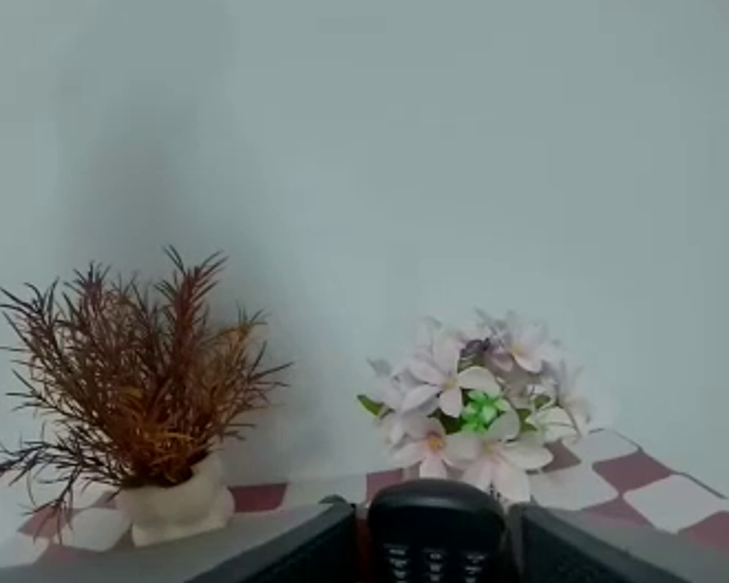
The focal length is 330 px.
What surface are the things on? A red and white checkered surface
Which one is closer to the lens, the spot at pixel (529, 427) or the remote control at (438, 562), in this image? The remote control at (438, 562)
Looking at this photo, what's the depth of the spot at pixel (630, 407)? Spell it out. Three hundred seventy-eight millimetres
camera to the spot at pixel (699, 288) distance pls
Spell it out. Three hundred seventy-nine millimetres
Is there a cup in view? No, there is no cup in view.
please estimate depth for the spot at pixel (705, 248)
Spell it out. Three hundred seventy-seven millimetres
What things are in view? A reddish-brown plant in a white pot, a bunch of pale pink and white flowers, and a black remote control between dark gripper fingers.
